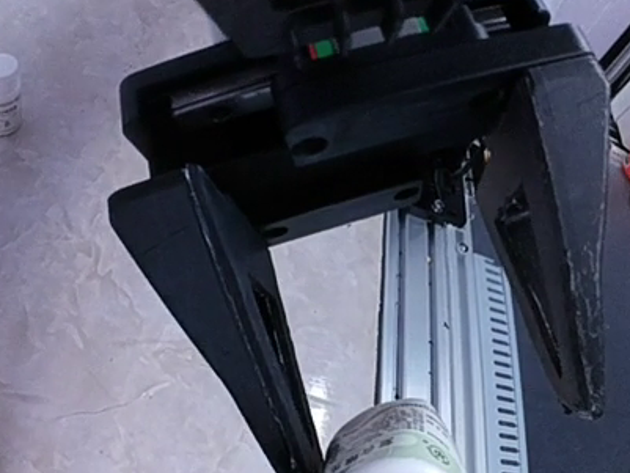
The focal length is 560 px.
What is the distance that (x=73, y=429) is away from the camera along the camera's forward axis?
0.968 feet

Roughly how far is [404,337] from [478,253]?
135 millimetres

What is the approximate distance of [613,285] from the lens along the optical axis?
0.563 meters

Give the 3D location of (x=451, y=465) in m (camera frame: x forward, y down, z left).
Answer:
(0.095, 0.043, -0.025)

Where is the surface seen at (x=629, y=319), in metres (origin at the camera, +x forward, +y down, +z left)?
(0.537, 0.092, -0.343)

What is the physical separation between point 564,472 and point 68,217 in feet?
1.414

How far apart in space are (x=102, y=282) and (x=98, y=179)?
0.295 ft

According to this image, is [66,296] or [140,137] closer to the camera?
[140,137]

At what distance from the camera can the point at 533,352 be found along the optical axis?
1.500 feet

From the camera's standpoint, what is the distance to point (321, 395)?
36.9 centimetres

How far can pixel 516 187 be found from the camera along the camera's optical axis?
0.122 meters

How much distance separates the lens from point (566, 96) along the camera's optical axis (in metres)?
0.102

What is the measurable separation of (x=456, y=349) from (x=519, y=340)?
0.073 meters

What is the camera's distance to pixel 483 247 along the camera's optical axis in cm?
51.6

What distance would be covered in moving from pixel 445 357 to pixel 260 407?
0.330 m

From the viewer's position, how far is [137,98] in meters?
0.116

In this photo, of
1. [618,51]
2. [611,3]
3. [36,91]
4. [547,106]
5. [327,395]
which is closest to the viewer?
[547,106]

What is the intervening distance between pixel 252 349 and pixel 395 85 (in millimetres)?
62

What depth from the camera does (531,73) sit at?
0.336ft

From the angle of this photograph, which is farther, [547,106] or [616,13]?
[616,13]

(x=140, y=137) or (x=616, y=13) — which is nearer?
(x=140, y=137)

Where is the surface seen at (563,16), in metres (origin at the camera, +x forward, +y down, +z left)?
(0.648, -0.297, -0.323)

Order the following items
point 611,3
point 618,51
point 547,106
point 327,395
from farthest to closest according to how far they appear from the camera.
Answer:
point 618,51 → point 611,3 → point 327,395 → point 547,106
